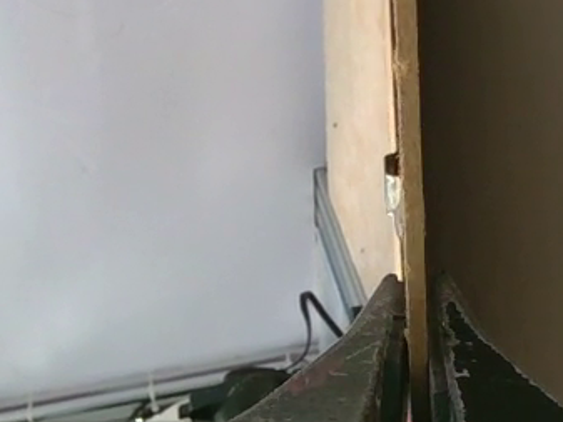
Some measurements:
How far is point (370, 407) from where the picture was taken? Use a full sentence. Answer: In camera coordinates, point (370, 407) has a depth of 8.2 centimetres.
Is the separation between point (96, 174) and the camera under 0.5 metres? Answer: No
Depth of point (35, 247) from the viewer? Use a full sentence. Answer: The distance from the camera to point (35, 247) is 84.4 centimetres.
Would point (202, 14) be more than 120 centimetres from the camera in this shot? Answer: No
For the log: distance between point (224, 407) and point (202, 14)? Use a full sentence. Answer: Measured point to point, point (224, 407) and point (202, 14) are 36.7 centimetres apart.
